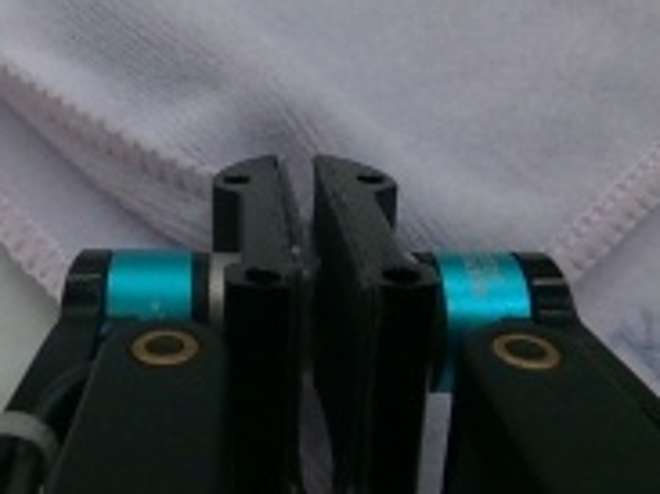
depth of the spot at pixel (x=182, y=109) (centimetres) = 11.8
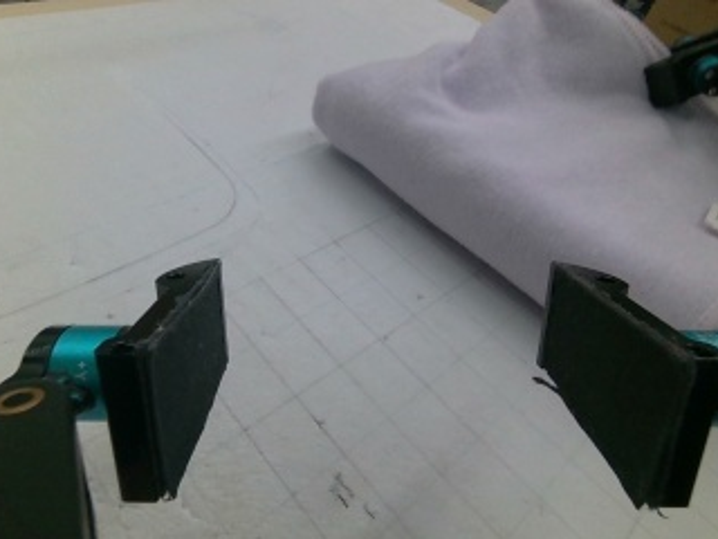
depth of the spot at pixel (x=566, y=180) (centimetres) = 20.8
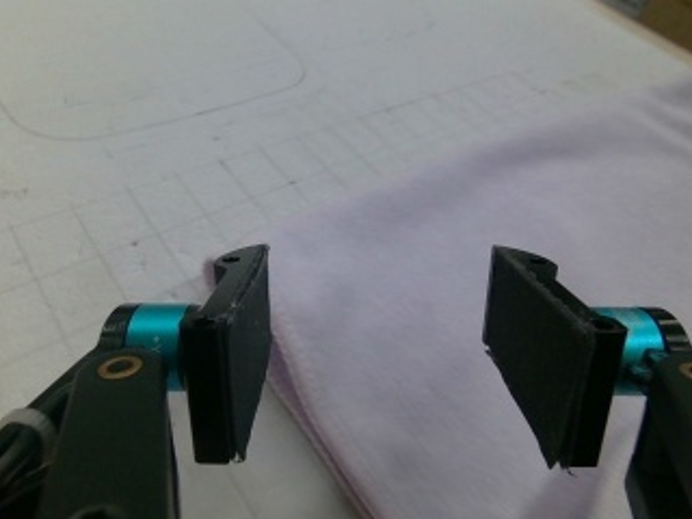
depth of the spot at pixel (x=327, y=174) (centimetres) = 20.4
